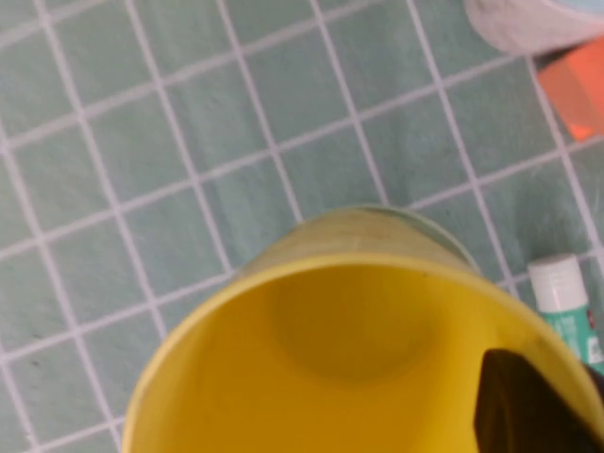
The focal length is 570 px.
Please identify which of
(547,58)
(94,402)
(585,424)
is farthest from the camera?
(94,402)

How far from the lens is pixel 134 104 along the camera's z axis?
0.896 feet

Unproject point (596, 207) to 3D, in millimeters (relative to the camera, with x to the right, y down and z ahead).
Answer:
(141, -12, 268)

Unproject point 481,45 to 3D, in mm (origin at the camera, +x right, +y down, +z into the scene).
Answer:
(86, -87, 264)

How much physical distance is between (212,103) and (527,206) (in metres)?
0.156

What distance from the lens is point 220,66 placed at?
0.270m

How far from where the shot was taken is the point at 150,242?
27.6 cm

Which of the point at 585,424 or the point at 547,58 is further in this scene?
the point at 547,58

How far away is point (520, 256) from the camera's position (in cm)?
27.0

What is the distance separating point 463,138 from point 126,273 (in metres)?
0.173

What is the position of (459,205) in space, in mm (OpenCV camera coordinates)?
(78, -13, 270)

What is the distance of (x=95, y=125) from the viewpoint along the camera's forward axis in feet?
0.899

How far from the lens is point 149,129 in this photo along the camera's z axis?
273 millimetres

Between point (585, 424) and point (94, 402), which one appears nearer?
point (585, 424)

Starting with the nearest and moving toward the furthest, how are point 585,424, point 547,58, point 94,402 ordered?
point 585,424 → point 547,58 → point 94,402

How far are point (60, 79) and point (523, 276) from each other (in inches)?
9.38

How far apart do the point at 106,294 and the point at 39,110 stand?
3.70 inches

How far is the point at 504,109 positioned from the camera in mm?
266

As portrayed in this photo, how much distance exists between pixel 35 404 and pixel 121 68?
169 mm

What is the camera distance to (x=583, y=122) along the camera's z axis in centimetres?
25.0

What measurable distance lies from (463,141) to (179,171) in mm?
135

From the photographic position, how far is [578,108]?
0.246m

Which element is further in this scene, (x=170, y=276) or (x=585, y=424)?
(x=170, y=276)
